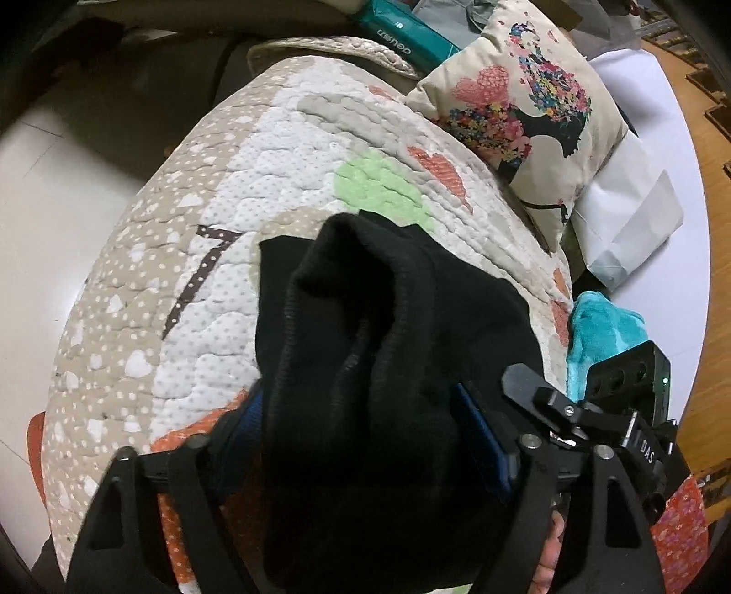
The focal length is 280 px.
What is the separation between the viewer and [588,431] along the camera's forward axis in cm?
9.7

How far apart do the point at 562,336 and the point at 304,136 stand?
0.455m

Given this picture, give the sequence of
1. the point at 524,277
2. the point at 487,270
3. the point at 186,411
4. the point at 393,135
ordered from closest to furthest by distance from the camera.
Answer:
the point at 186,411, the point at 393,135, the point at 487,270, the point at 524,277

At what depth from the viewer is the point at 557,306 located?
388mm

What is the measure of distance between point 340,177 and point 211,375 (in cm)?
14.9

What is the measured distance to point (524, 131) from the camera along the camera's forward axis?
0.290 metres

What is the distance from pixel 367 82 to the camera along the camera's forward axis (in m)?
0.261

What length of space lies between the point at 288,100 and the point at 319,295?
186 mm

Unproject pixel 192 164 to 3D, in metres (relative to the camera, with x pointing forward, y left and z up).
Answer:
(0.140, 0.112, 0.093)

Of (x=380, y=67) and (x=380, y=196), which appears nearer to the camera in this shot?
(x=380, y=196)

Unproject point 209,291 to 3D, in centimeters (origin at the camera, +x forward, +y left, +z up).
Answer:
(11.5, 7.1, 0.7)

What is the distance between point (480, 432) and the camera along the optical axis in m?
0.080

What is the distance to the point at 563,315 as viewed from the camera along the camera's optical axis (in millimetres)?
400

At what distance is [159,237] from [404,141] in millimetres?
241

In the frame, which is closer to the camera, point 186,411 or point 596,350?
point 186,411

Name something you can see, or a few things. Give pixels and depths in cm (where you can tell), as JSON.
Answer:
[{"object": "floral cushion", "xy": [525, 105], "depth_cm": 26.7}, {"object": "folded black pants", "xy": [378, 365]}, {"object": "turquoise plush blanket", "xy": [602, 329], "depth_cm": 33.6}, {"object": "white pillow", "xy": [630, 214]}, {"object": "tiled floor", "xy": [55, 192]}, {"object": "quilted heart-print bedspread", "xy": [283, 151], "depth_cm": 16.2}]

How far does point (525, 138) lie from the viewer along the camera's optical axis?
29.6 cm

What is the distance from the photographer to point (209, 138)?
152mm
